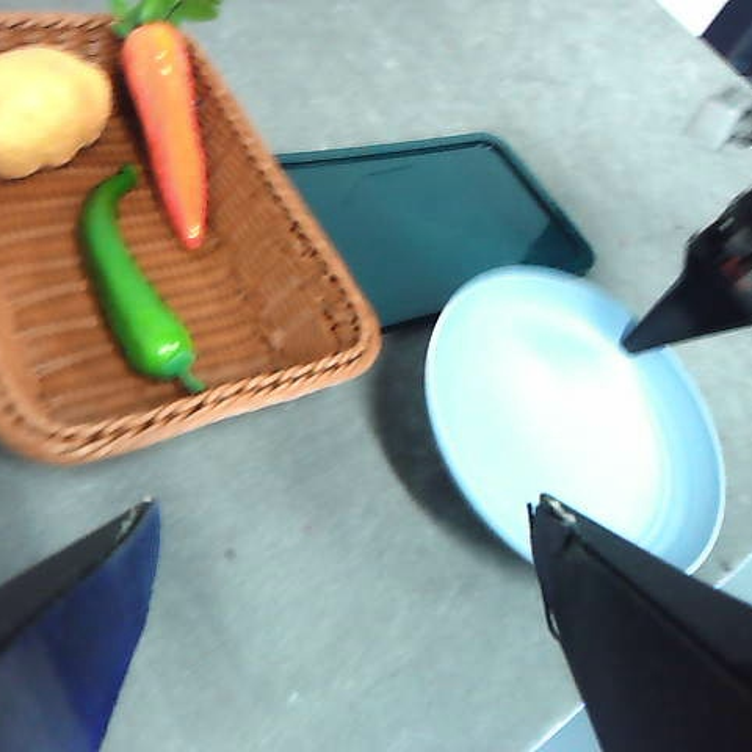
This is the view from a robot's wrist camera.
Q: position of the green pepper wrt camera, x right, y down, z forward, units inches?
A: [-4.4, -1.7, 14.4]
Q: In inches, what are the coordinates of the carrot in a camera-aligned frame (x right, y down, z forward) whose origin is the gripper's fingertip point?
A: [-4.3, -7.0, 12.1]
Q: In inches, what are the coordinates of the potato in a camera-aligned frame (x right, y down, z forward) whose origin is the gripper's fingertip point?
A: [-6.9, -6.9, 10.4]
